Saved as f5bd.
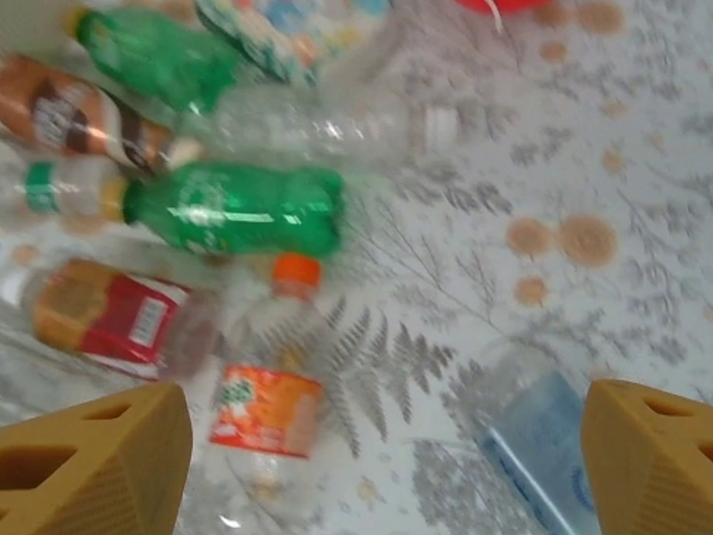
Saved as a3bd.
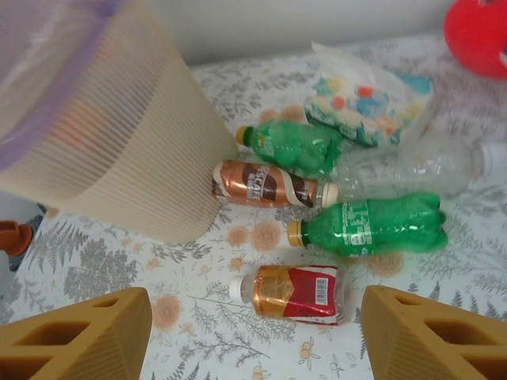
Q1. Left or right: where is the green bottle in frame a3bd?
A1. right

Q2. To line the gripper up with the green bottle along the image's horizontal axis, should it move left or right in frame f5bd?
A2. left

